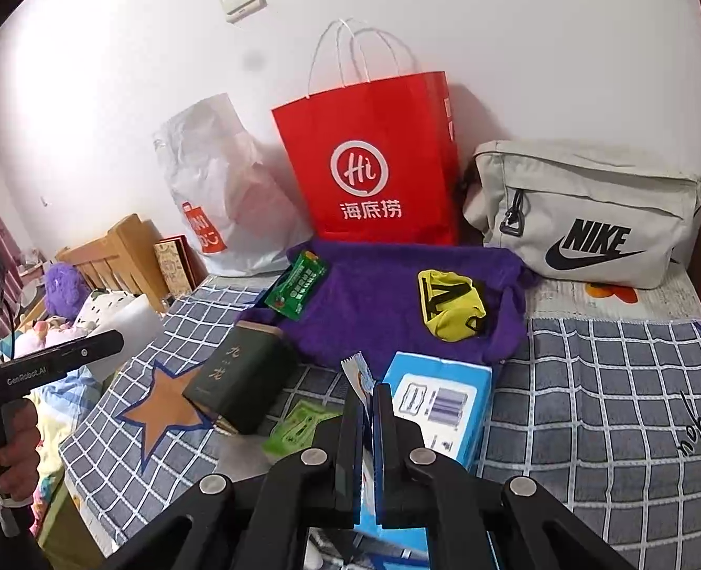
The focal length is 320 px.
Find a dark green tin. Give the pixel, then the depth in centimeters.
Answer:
[246,378], 31.1 centimeters

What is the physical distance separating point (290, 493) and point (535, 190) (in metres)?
0.404

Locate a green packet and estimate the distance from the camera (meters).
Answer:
(298, 283), 0.485 meters

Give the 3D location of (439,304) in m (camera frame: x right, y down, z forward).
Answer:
(0.106, 0.023, 0.376)

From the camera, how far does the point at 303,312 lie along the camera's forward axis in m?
0.458

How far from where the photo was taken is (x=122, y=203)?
3.023 feet

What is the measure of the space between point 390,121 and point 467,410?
1.117ft

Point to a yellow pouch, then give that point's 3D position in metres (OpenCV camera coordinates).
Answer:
[451, 307], at (0.120, 0.026, 0.371)

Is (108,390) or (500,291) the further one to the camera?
(108,390)

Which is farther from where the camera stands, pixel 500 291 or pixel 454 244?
pixel 454 244

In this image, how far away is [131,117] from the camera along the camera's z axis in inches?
26.25

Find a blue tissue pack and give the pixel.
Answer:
(439, 400)

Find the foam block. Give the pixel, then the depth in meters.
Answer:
(126, 321), 0.223 meters

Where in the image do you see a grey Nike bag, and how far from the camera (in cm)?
(586, 216), 31.1 cm

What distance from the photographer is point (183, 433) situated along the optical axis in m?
0.338

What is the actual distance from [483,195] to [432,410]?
1.032 feet

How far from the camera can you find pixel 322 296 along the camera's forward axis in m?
0.477

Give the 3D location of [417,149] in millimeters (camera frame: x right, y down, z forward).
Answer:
(83, -174, 381)

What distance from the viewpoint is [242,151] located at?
18.03 inches

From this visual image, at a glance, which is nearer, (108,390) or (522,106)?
(522,106)

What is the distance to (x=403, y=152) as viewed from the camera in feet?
1.280

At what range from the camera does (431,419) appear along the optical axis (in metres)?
0.223

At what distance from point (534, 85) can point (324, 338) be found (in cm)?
47.5
